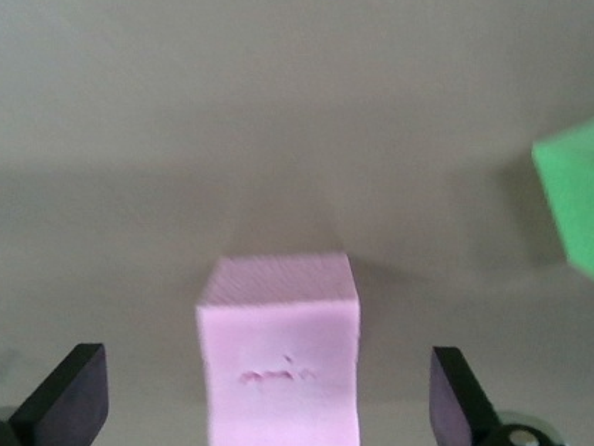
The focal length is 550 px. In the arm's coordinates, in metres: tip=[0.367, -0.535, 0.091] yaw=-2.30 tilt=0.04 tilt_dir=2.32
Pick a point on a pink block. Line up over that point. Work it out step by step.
Pink block: pixel (277, 316)
Where the gripper would land: (275, 322)
Gap right in the image: about 0.001 m
Gap up in the image: about 0.002 m
Image right, in the arm's axes = (cos(yaw), sin(yaw)) = (cos(-2.30), sin(-2.30)) = (-0.666, -0.746)
Image up, in the arm's axes = (-sin(yaw), cos(yaw)) = (0.746, -0.666)
Move = gap right * image right + gap up * image up = 0.001 * (-0.666, -0.746) + 0.002 * (0.746, -0.666) = (0.001, -0.002) m
Goal = tip + move = (0.367, -0.535) + (0.001, -0.002) = (0.368, -0.537) m
Distance to move = sqrt(0.001^2 + (-0.002)^2) = 0.002 m
Lined up already (within 0.02 m)? 0.002 < 0.02, so yes
